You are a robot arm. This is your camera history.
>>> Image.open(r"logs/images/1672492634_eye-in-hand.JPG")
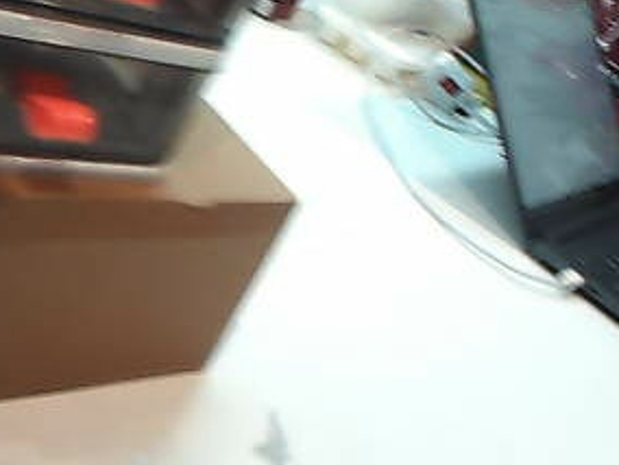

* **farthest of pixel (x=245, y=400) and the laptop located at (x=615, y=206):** The laptop located at (x=615, y=206).
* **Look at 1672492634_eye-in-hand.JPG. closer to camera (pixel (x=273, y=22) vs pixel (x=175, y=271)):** Pixel (x=175, y=271).
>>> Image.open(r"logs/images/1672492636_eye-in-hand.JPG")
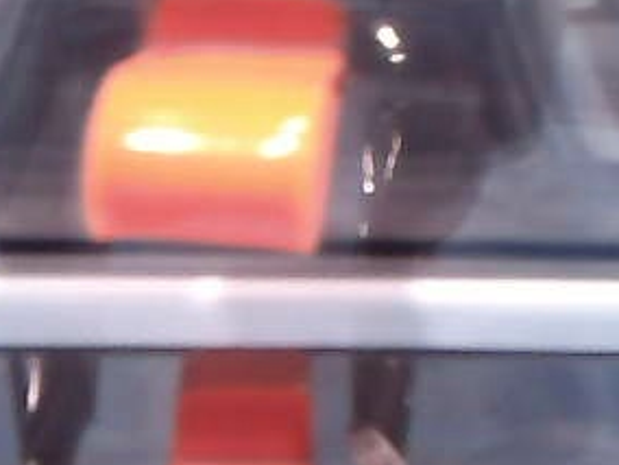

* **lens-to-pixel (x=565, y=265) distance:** 9.7 centimeters.
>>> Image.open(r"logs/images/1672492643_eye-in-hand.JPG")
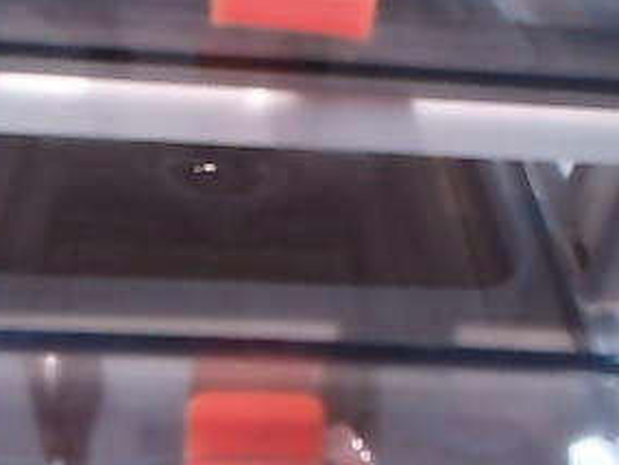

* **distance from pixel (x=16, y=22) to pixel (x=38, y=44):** 0.3 centimeters.
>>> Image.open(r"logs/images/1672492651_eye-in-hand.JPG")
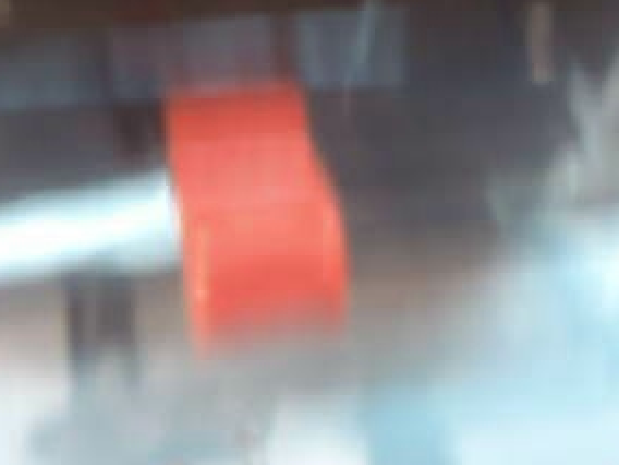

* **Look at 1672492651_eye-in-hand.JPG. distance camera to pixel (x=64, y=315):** 22.9 centimeters.
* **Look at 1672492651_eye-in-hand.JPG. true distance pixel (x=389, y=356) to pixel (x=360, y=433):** 2.1 centimeters.
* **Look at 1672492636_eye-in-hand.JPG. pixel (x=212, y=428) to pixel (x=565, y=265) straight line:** 3.9 centimeters.
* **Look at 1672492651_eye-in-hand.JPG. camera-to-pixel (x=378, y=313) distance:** 24.0 centimeters.
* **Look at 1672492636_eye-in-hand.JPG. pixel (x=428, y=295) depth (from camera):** 9.6 centimeters.
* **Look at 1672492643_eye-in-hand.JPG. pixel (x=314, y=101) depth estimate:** 10.7 centimeters.
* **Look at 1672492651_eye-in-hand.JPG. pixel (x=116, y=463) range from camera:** 21.0 centimeters.
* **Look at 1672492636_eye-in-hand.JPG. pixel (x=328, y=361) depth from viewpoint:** 10.4 centimeters.
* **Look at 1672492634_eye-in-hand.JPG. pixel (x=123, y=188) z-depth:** 34.8 centimeters.
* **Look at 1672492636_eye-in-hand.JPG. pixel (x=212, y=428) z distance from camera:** 10.4 centimeters.
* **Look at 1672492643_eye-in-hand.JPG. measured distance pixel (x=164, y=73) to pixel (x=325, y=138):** 1.9 centimeters.
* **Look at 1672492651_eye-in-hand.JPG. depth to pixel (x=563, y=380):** 23.6 centimeters.
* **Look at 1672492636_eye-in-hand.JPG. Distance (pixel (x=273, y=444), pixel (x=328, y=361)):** 1.0 centimeters.
